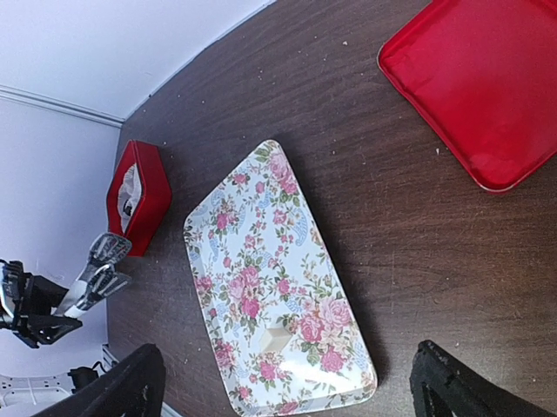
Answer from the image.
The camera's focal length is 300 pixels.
Express the red lid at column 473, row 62's location in a fingertip-centered frame whose axes match the camera (x right, y up, z forward). Units: mm.
=> (168, 183, 112)
